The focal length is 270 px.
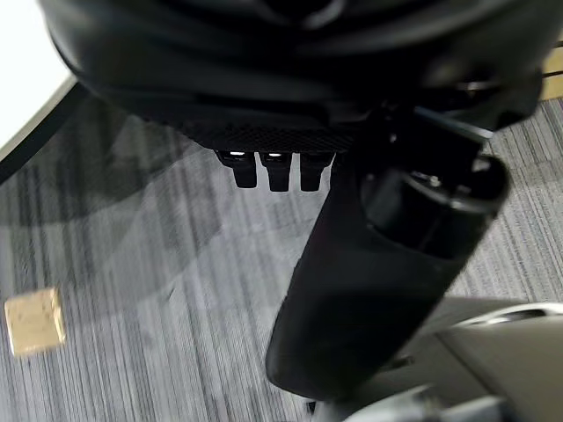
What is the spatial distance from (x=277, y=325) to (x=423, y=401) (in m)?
0.045

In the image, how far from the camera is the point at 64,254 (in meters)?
0.558

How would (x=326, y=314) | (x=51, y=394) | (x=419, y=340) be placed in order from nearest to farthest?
(x=326, y=314) < (x=419, y=340) < (x=51, y=394)

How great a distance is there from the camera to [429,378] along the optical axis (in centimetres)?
7.9

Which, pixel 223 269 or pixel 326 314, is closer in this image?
pixel 326 314

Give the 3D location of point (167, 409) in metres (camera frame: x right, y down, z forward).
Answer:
(-0.255, 0.366, 0.531)

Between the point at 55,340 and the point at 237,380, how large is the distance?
14.64 inches

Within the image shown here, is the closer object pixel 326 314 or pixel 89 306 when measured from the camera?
pixel 326 314

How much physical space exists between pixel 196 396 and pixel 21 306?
399mm

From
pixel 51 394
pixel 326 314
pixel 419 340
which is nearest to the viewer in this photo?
pixel 326 314

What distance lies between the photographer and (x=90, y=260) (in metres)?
0.560

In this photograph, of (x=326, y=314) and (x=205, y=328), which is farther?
(x=205, y=328)

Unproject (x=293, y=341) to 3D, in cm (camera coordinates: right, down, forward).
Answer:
(-0.1, 3.3, 7.4)

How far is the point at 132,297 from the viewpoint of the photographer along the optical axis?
1.821 ft

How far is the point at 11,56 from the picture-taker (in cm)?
23.6

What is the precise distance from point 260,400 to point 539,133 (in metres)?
0.944

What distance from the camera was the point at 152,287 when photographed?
22.10 inches

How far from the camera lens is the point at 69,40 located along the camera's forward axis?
0.045 metres

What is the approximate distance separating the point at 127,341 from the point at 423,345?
2.051 ft

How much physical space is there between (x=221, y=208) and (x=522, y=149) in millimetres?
770

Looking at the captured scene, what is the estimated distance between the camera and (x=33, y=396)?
511 mm

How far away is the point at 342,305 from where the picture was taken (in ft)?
0.201

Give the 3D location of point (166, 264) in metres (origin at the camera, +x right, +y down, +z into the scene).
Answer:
(-0.276, 0.086, 0.571)
